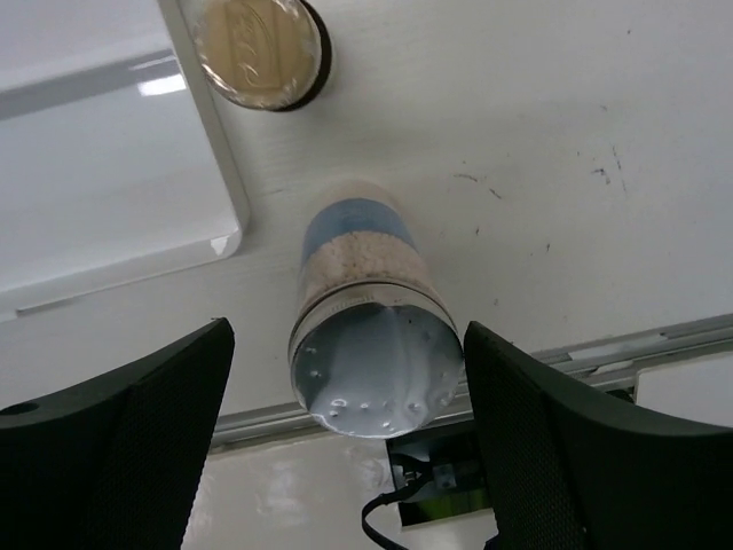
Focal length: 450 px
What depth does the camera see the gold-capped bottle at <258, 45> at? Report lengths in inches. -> 3.9
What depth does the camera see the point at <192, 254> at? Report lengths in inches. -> 10.6
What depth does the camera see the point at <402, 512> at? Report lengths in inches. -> 15.6
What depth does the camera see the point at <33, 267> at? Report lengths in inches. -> 10.6
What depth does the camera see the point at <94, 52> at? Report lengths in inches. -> 8.8
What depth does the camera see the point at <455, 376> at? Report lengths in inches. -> 6.0
